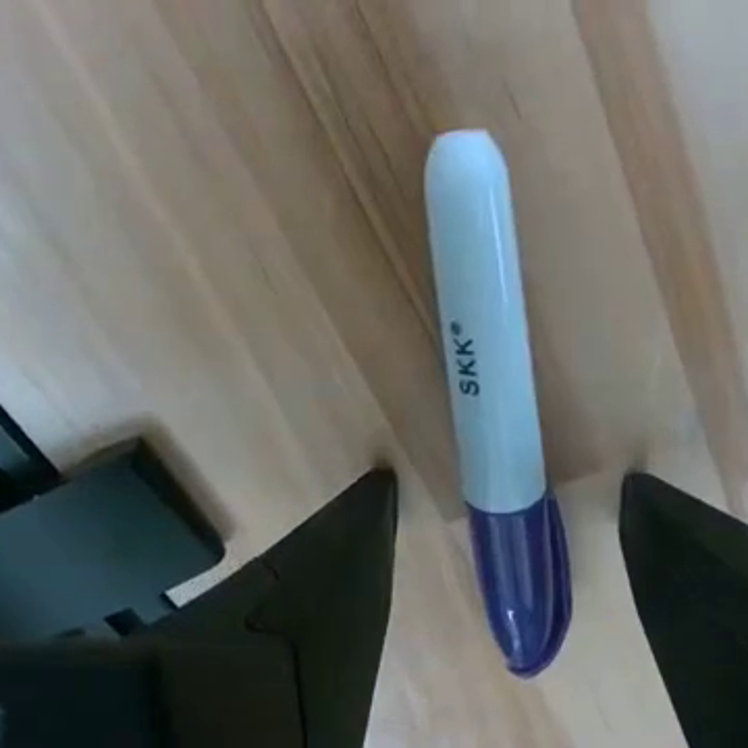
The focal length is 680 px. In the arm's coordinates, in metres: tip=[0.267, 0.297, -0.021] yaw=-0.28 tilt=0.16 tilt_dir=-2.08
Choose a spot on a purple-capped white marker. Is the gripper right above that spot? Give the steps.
Purple-capped white marker: at (516, 526)
Going straight down, the gripper lands at: (508, 492)
Error right in the image: about 0.000 m
Error up in the image: about 0.010 m (as if seen from straight overhead; perspective puts the point's pixel below the landing spot)
Image right, in the arm's axes = (cos(yaw), sin(yaw)) = (cos(-0.28), sin(-0.28)) = (0.961, -0.276)
Image up, in the arm's axes = (-sin(yaw), cos(yaw)) = (0.276, 0.961)
Move = error right * image right + error up * image up = 0.000 * (0.961, -0.276) + 0.010 * (0.276, 0.961) = (0.003, 0.010) m
Goal = tip + move = (0.267, 0.297) + (0.003, 0.010) = (0.270, 0.307) m
Length of the move = sqrt(0.003^2 + 0.010^2) = 0.010 m
Lined up (within 0.02 m)? 0.010 < 0.02, so yes
